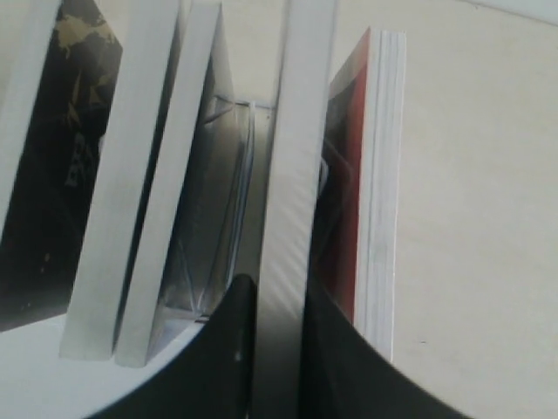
Which object, point (357, 71) or the white-edged book seen at (296, 157), has more distance to the camera?
=> Point (357, 71).
Estimate the camera's range to point (91, 341).
=> 151 mm.
If I'm looking through this camera, how far away is point (281, 360)?
=> 94 mm.
Need to know the nearer one: point (364, 313) or point (477, 251).
=> Point (364, 313).
Report the depth difference of point (548, 307) with respect to point (129, 234).
=> 236 mm.
